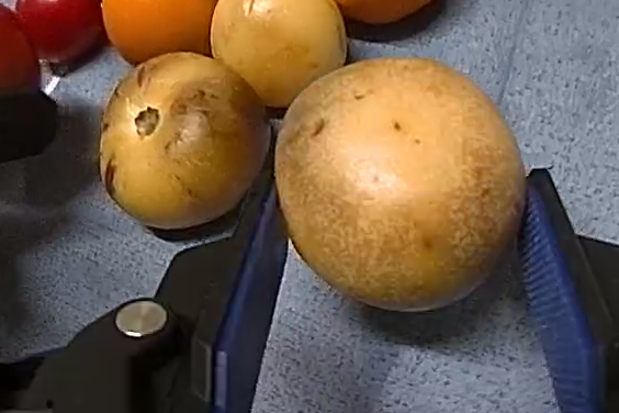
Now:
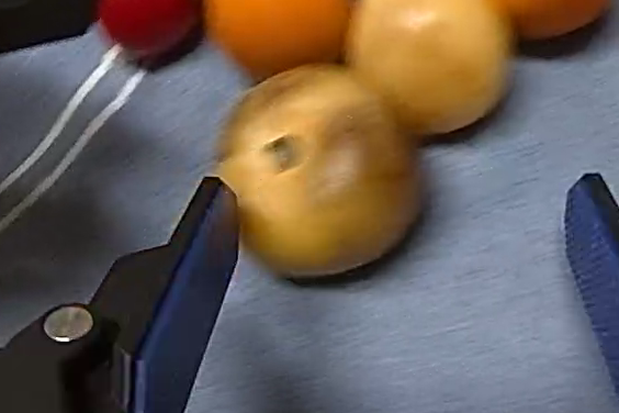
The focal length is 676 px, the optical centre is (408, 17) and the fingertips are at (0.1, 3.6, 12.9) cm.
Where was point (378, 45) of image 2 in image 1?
[224, 30]
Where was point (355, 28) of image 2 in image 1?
[213, 19]
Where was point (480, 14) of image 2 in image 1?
[310, 1]
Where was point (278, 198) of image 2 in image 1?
[139, 159]
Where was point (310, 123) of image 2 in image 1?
[165, 95]
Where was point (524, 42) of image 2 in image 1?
[357, 25]
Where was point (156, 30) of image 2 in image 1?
[68, 36]
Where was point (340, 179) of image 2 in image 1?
[186, 139]
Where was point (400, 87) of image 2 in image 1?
[241, 64]
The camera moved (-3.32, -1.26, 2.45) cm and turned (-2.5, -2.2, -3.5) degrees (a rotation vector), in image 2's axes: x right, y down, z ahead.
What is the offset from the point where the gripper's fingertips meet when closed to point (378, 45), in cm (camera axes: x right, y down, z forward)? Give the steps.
Same point in image 1: (224, 30)
Lens distortion: small
Without the rotation = (224, 30) rotated by (2.5, 2.2, 3.5) degrees = (252, -10)
Parallax in x = 252 - 378 = -126 px
Pixels from centre = 252 - 408 = -156 px
Depth = (focal length · move right - pixels from centre · move ahead) / parallax = (676 · (-3.32) - (-156) · 2.45) / (-126) = (-2244.32 - (-382.2)) / (-126) = -1862.12 / (-126) = 14.8 cm
Right of the camera = (x - centre x) · depth / focal length = (378 - 408) · 14.8 / 676 = -0.7 cm
Down from the camera = (y - centre y) · depth / focal length = (45 - 17) · 14.8 / 676 = 0.6 cm
Offset = (right, down, depth) - fingertips = (-0.7, 0.6, 14.8) - (0.1, 3.6, 12.9) = (-0.8, -3.0, 1.9) cm
Between the fingers? no
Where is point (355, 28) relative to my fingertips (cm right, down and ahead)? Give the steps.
Same point in image 1: (213, 19)
Lens distortion: small
Without the rotation = (213, 19) rotated by (2.5, 2.2, 3.5) degrees = (242, -21)
Parallax in x = 242 - 355 = -113 px
Pixels from centre = 242 - 408 = -166 px
Depth = (focal length · move right - pixels from centre · move ahead) / parallax = (676 · (-3.32) - (-166) · 2.45) / (-113) = (-2244.32 - (-406.7)) / (-113) = -1837.62 / (-113) = 16.3 cm
Right of the camera = (x - centre x) · depth / focal length = (355 - 408) · 16.3 / 676 = -1.3 cm
Down from the camera = (y - centre y) · depth / focal length = (28 - 17) · 16.3 / 676 = 0.3 cm
Offset = (right, down, depth) - fingertips = (-1.3, 0.3, 16.3) - (0.1, 3.6, 12.9) = (-1.4, -3.3, 3.4) cm
Between the fingers? no
